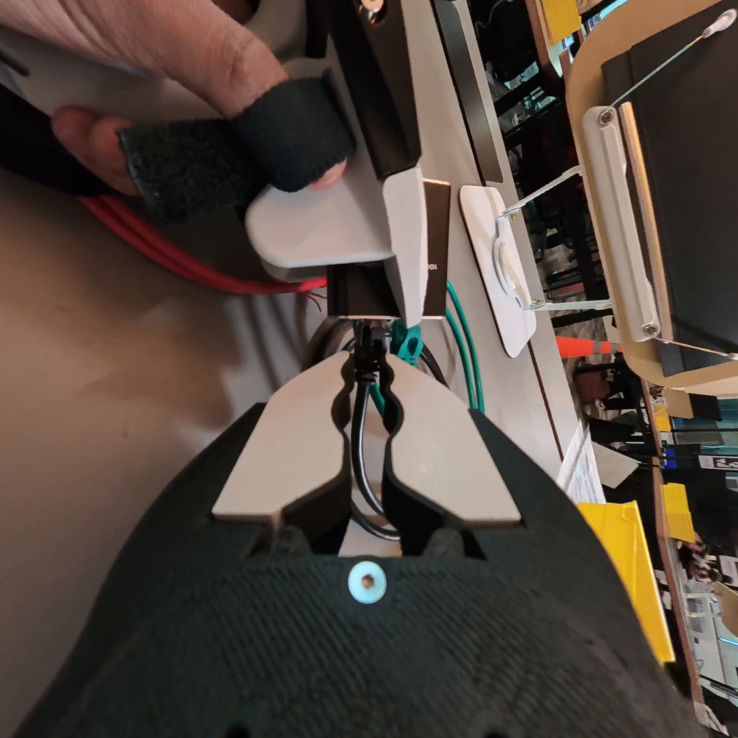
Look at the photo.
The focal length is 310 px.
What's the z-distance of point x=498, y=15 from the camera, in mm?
1270mm

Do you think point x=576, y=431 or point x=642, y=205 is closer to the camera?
point x=642, y=205

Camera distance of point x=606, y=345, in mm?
2599mm

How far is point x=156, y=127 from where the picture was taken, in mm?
76mm

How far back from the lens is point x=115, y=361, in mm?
117mm

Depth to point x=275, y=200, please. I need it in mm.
97mm

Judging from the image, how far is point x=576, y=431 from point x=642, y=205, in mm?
464mm

